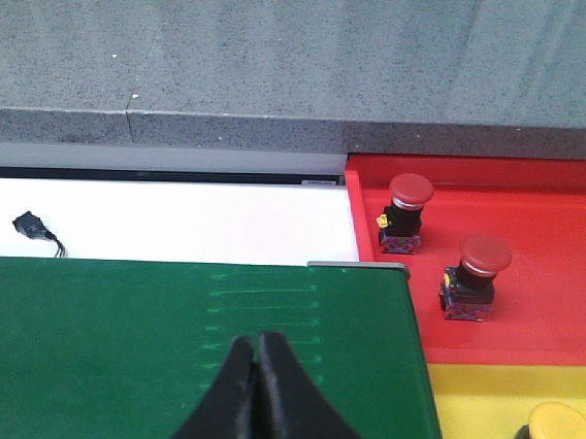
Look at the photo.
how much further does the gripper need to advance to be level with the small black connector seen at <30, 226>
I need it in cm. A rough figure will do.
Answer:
about 38 centimetres
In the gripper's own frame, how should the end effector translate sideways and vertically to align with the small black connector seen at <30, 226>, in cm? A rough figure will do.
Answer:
left 22 centimetres / down 10 centimetres
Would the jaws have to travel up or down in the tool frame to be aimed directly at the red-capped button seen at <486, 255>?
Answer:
down
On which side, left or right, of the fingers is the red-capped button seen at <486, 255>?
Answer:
right
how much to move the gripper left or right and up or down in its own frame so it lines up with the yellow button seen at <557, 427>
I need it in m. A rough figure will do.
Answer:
right 0.18 metres / down 0.14 metres
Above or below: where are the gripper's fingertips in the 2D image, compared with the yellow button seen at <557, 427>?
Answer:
above
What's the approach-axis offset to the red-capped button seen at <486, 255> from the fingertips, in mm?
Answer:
about 261 millimetres
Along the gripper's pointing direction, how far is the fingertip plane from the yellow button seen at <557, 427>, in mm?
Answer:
about 140 millimetres
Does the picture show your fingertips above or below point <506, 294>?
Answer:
below
